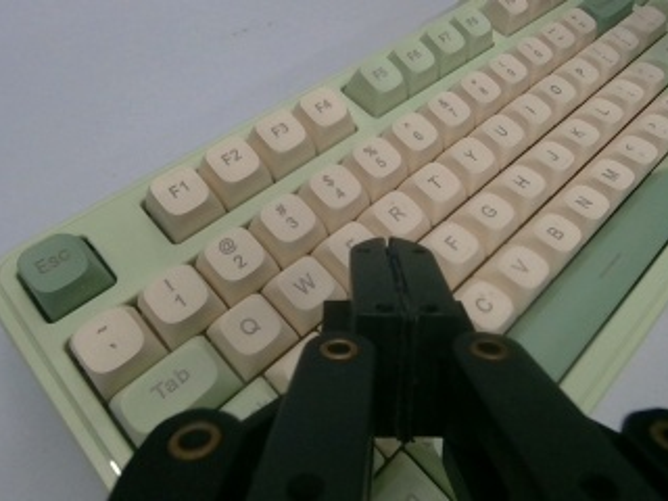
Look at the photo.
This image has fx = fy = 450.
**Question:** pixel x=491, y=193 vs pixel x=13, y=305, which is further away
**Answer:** It would be pixel x=491, y=193.

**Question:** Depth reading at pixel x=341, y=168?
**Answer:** 5.7 in, roughly.

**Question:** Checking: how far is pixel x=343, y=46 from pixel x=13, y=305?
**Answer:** roughly 7.6 in

